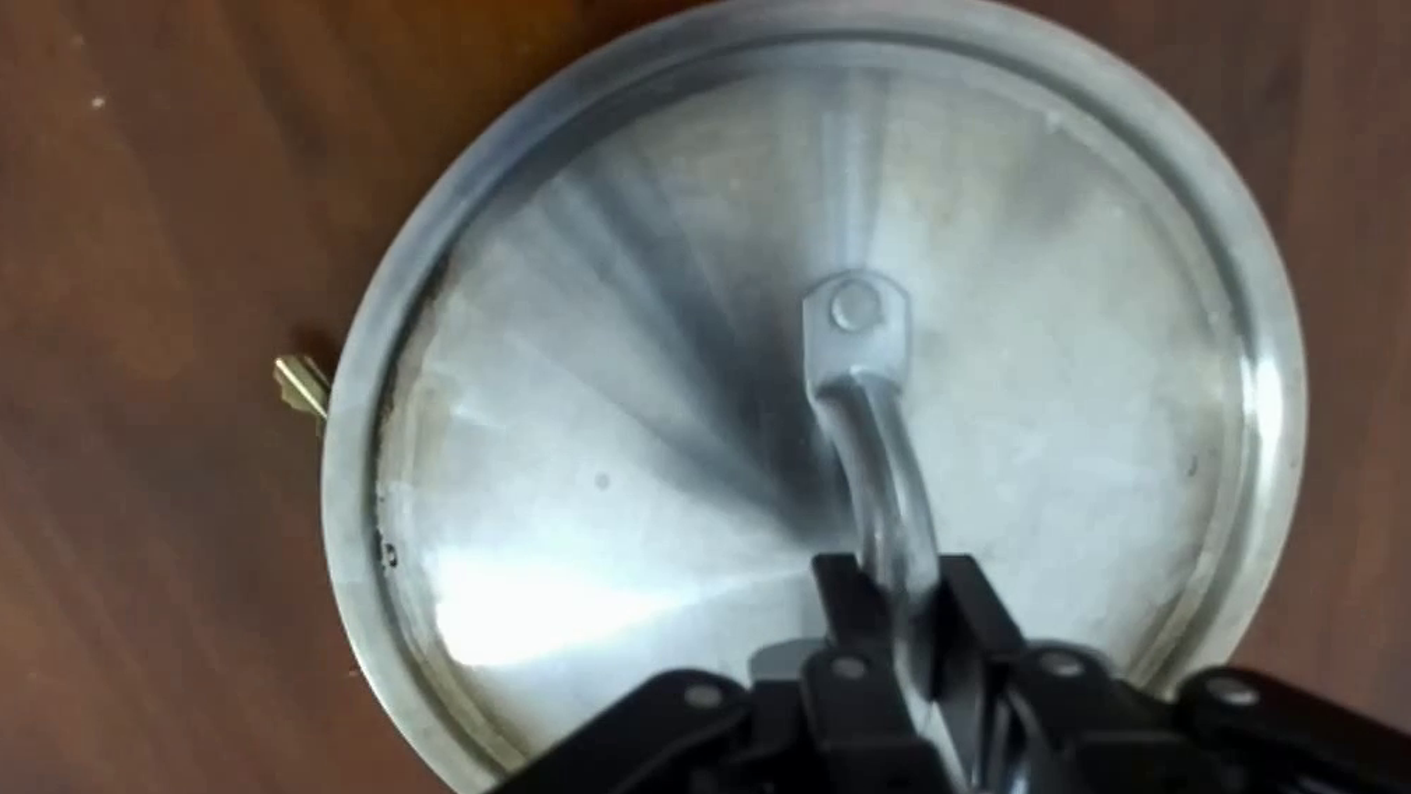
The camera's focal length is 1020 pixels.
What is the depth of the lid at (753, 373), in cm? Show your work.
Real span: about 17.4 cm
Opposite edges: (327, 444), (1287, 286)
Span in pixels = sqrt((1287 - 327)^2 + (444 - 286)^2) = 973 px
Distance = focal length * real span / span in pixels = 1020 * 17.4 / 973 = 18.2 cm
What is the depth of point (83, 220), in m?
0.172
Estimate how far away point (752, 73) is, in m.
0.168
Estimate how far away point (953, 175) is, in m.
0.176
